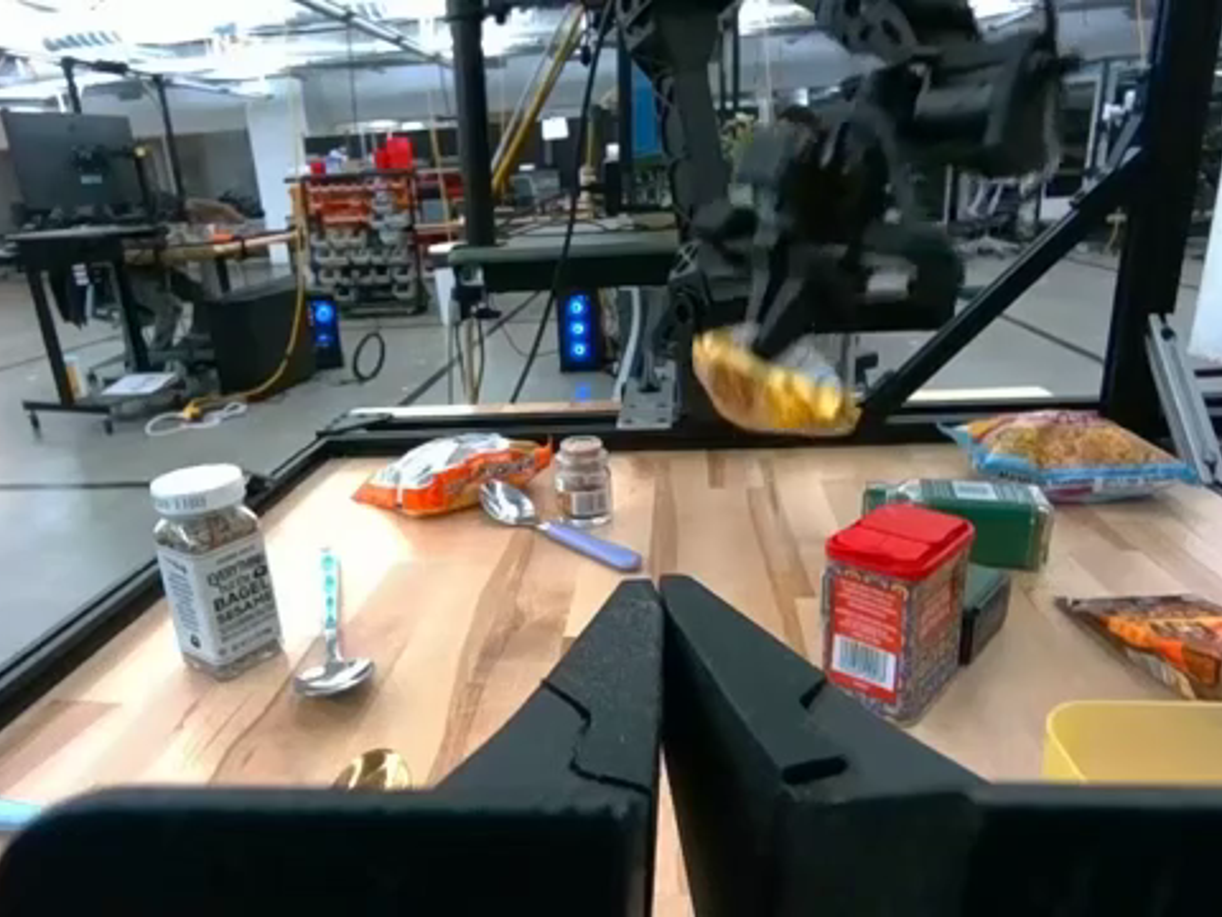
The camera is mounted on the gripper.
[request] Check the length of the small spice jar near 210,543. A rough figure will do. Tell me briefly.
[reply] Around 11 cm, longest side.
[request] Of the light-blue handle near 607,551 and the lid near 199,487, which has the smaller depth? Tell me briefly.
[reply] The lid, by the look of it.
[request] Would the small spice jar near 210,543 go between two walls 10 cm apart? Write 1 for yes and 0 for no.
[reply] 1
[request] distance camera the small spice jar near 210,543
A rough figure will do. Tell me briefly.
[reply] 43 cm, roughly.
